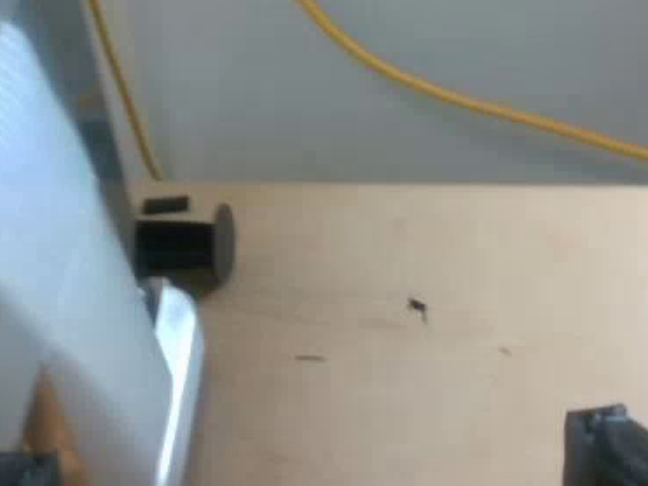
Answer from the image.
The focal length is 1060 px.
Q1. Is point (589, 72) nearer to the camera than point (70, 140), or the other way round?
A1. point (70, 140)

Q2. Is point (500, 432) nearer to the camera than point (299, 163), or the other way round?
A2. point (500, 432)

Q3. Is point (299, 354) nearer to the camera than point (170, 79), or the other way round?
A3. point (299, 354)

